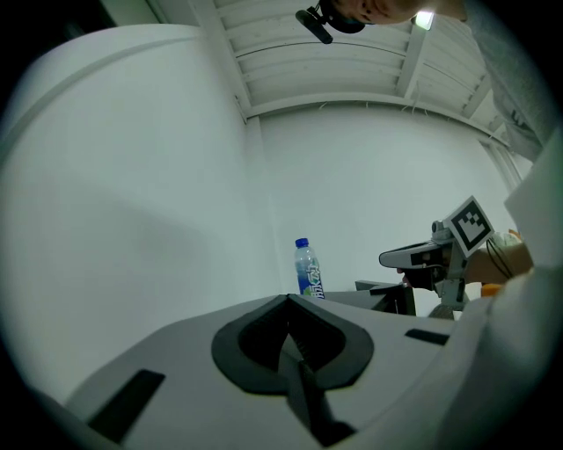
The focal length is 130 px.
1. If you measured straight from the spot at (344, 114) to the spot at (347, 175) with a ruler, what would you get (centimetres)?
I'd say 88.7cm.
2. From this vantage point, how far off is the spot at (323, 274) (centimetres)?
72.9cm or so.
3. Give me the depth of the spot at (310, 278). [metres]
Somewhere near 0.329m.
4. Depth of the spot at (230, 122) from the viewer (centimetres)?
80.0cm or so.
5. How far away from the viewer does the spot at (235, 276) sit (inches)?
The camera is 20.7in from the spot at (235, 276).
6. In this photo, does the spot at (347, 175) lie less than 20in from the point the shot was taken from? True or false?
False
